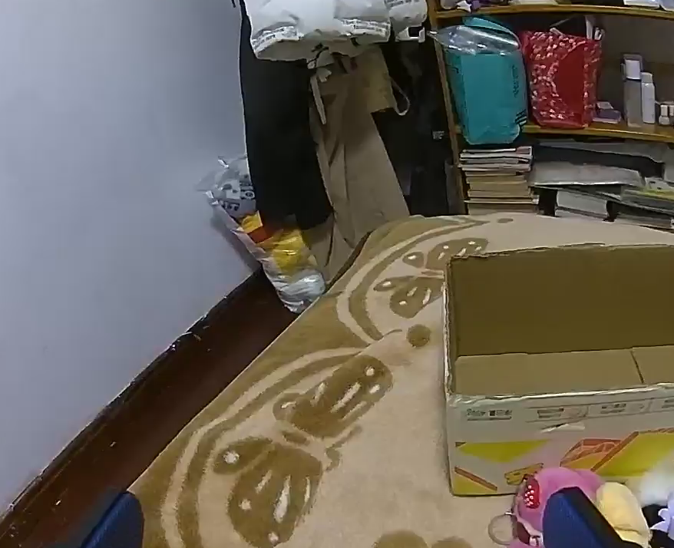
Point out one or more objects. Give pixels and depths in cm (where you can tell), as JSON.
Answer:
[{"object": "pink plush", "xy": [535, 507]}, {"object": "wooden shelf", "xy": [619, 132], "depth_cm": 101.6}]

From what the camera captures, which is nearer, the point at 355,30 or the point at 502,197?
the point at 355,30

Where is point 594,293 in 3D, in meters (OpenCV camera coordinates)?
(0.210, 0.009, 0.349)

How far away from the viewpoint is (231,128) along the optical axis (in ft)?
4.346

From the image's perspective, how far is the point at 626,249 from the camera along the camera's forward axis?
0.323 meters

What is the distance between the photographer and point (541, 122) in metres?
1.096

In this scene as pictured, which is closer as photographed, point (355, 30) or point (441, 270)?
point (441, 270)

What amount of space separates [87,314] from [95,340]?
7.2cm

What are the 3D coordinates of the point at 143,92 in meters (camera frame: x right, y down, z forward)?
(-0.489, -0.483, 1.088)

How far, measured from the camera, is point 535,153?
46.49 inches

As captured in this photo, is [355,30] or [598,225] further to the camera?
[355,30]

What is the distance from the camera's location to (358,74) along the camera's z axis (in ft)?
3.813

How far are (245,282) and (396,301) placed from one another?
96.9 centimetres

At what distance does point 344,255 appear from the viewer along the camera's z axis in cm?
134.3

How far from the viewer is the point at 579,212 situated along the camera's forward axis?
1.165 metres

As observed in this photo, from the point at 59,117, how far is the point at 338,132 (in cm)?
68.9

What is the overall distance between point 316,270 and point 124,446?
713 mm

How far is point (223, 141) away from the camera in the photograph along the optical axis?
1.308 metres
